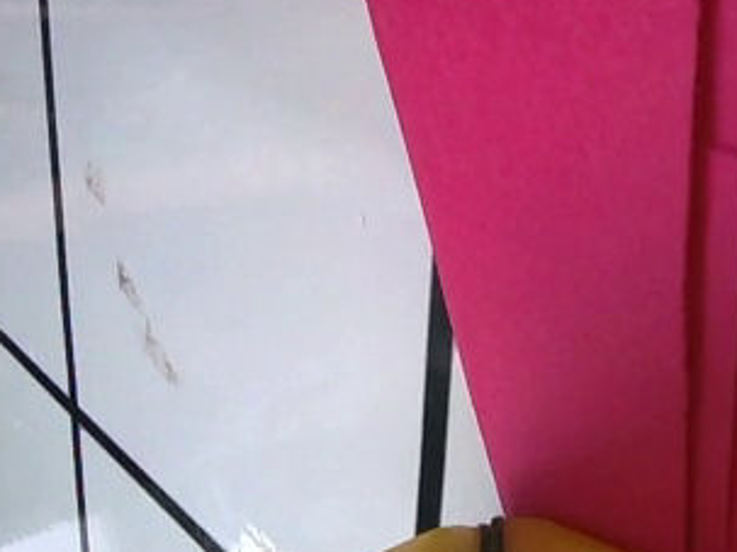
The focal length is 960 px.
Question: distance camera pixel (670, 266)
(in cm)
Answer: ~7 centimetres

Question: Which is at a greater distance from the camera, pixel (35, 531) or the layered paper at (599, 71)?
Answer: Pixel (35, 531)

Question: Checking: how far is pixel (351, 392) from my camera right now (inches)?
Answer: ~5 inches

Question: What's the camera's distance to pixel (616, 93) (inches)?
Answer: ~3 inches

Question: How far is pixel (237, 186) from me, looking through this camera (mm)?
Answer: ~126 millimetres

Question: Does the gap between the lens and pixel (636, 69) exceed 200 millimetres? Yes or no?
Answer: No

